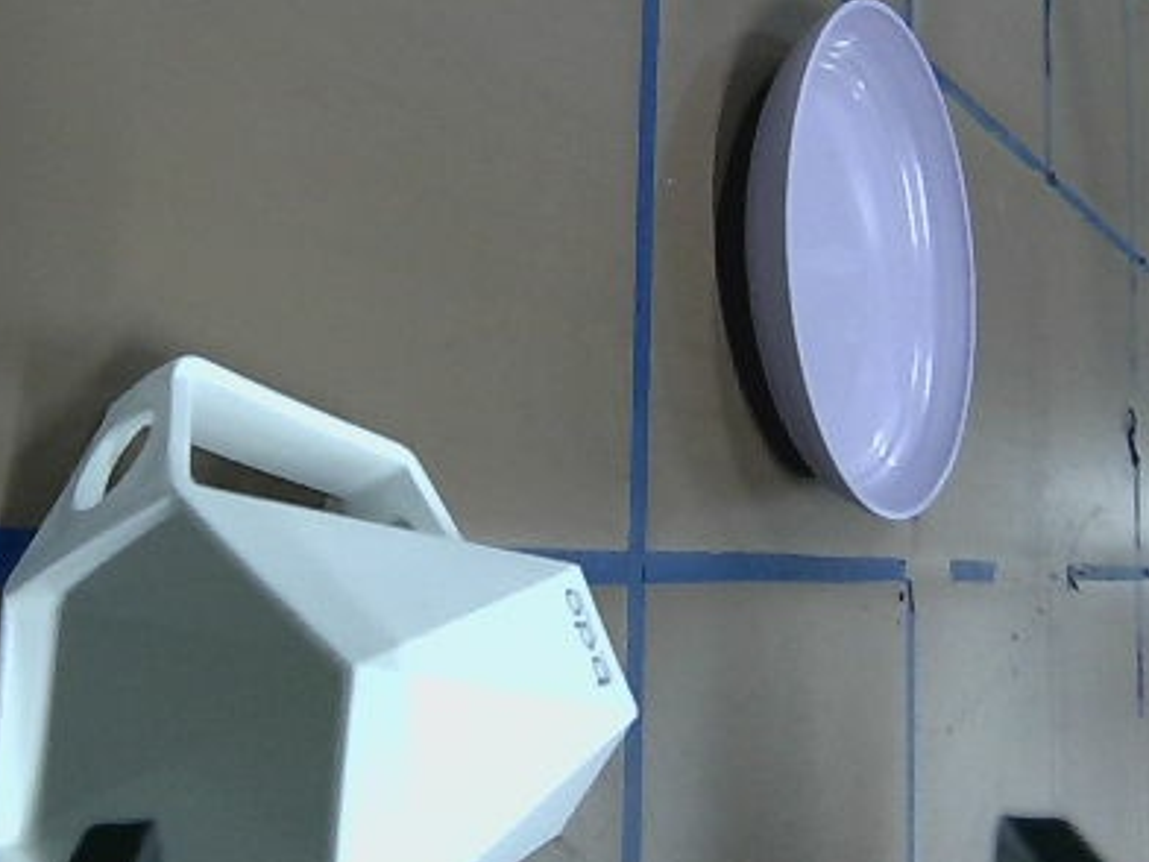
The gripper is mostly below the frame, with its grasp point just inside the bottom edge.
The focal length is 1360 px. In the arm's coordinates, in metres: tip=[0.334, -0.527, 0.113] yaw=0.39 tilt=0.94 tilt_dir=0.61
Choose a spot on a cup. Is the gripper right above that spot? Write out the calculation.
Cup: at (309, 787)
Spot straight below the gripper: (251, 770)
Offset right in the image ~ 0.003 m
Offset up in the image ~ -0.001 m
Image right, in the arm's axes = (cos(yaw), sin(yaw)) = (cos(0.39), sin(0.39)) = (0.925, 0.380)
Image up, in the arm's axes = (-sin(yaw), cos(yaw)) = (-0.380, 0.925)
Move = offset right * image right + offset up * image up = 0.003 * (0.925, 0.380) + (-0.001) * (-0.380, 0.925) = (0.003, 0.000) m
New position = tip + move = (0.334, -0.527) + (0.003, 0.000) = (0.337, -0.527) m
Distance to move = sqrt(0.003**2 + 0.000**2) = 0.003 m
Lined up (within 0.02 m)? 0.003 < 0.02, so yes
